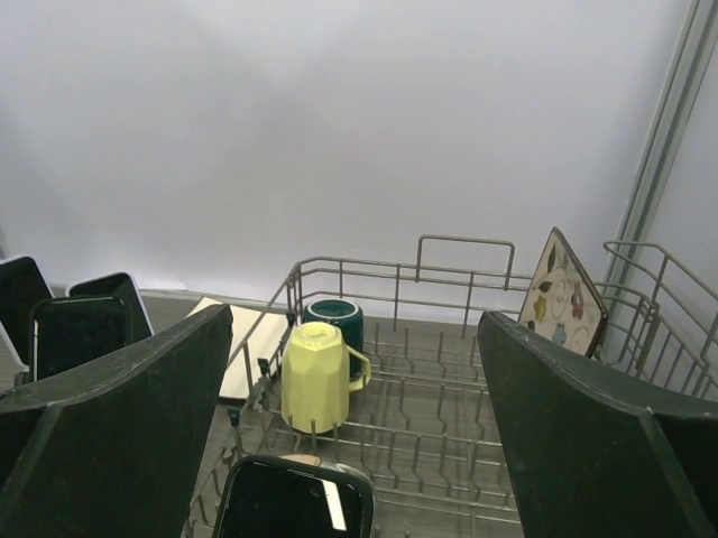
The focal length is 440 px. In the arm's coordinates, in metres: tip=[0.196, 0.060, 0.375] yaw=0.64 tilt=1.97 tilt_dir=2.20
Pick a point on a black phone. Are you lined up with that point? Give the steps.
Black phone: at (277, 498)
Going straight down, the gripper lands at: (356, 529)
Gap right in the picture ≈ -0.038 m
Gap up in the picture ≈ 0.014 m
Picture right, in the arm's axes = (cos(yaw), sin(yaw)) = (cos(0.64), sin(0.64)) = (0.802, 0.597)
Picture up, in the arm's axes = (-sin(yaw), cos(yaw)) = (-0.597, 0.802)
Move = gap right · picture right + gap up · picture up = -0.038 · (0.802, 0.597) + 0.014 · (-0.597, 0.802) = (-0.039, -0.011) m
New position = tip + move = (0.196, 0.060) + (-0.039, -0.011) = (0.157, 0.049) m
Distance to move = √((-0.039)² + (-0.011)²) = 0.041 m
Lined up (within 0.02 m)? 0.041 ≥ 0.02, so no
